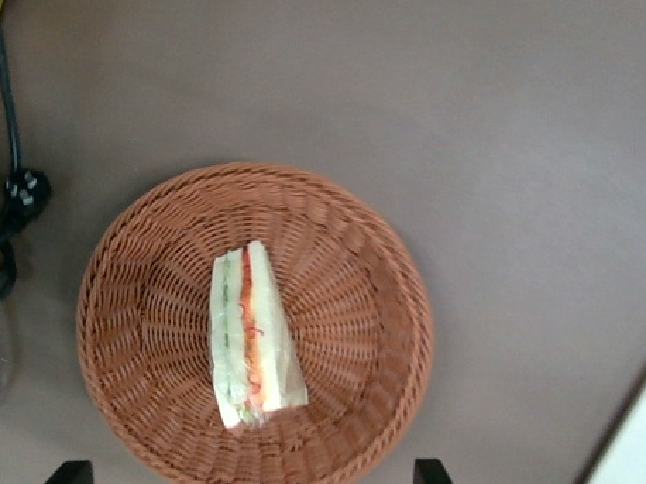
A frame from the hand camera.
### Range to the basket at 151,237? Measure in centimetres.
It's about 45.8 centimetres away.

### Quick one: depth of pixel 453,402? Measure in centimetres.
Roughly 49.8 centimetres.

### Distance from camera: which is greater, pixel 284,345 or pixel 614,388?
I'd go with pixel 614,388.

